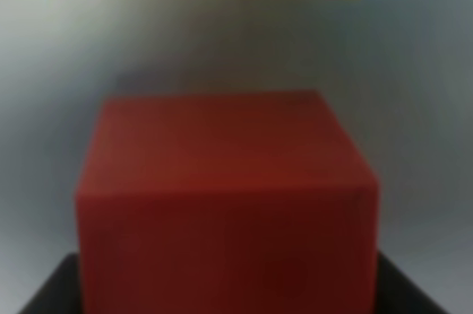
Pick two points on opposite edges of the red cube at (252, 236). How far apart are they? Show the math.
Physical span ≈ 4.4 cm
Edge pixels: (79, 236), (376, 236)
Apparent span = 376 − 79 = 297 px
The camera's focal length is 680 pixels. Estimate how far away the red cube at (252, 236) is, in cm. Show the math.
Depth = focal length × physical span ÷ apparent span = 680 × 4.4 ÷ 297 = 10.1 cm
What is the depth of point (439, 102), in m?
0.138
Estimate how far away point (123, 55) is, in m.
0.135
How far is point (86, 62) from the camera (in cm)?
13.5
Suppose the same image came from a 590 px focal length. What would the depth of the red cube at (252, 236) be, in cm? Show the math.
Depth = focal length × physical span ÷ apparent span = 590 × 4.4 ÷ 297 = 8.7 cm
